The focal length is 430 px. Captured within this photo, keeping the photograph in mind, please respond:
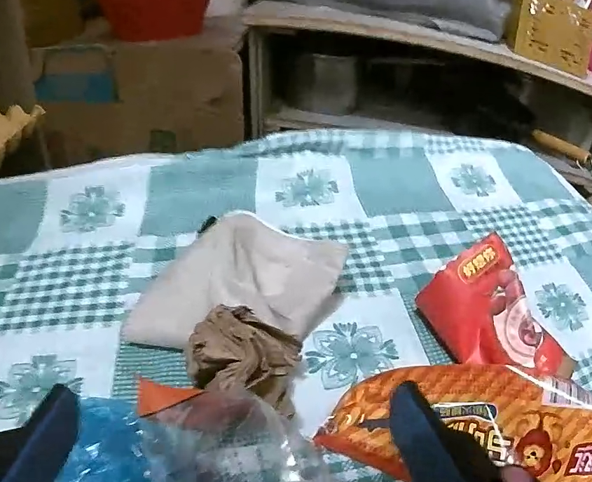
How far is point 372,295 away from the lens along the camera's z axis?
24.5 centimetres

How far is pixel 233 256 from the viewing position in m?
0.221

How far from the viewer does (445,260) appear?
0.904 feet

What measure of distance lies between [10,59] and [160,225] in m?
0.508

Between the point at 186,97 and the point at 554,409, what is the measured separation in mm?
579

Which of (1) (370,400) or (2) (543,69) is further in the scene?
(2) (543,69)

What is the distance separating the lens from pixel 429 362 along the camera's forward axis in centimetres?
21.0

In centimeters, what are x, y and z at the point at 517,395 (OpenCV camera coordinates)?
(9.8, 6.3, 16.1)

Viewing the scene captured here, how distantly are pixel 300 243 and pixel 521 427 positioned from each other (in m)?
0.143

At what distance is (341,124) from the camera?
78.4 cm

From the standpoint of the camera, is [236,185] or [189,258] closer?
[189,258]

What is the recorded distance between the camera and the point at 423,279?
259 millimetres

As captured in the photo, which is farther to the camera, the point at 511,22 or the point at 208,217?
the point at 511,22

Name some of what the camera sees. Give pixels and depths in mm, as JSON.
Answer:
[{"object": "beige paper bag", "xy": [246, 276], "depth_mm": 213}, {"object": "low shelf", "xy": [443, 38], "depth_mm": 629}, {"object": "red snack bag", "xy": [488, 311], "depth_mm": 199}, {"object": "yellow box", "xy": [551, 20], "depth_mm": 591}, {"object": "crumpled brown paper", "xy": [243, 357], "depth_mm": 164}, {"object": "orange snack bag", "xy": [513, 438], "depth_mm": 158}]

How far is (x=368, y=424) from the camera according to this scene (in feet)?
0.547

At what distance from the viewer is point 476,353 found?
0.196 m

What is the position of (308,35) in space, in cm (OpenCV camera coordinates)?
(3.4, -38.3, 74.8)

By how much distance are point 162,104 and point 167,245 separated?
0.404 metres
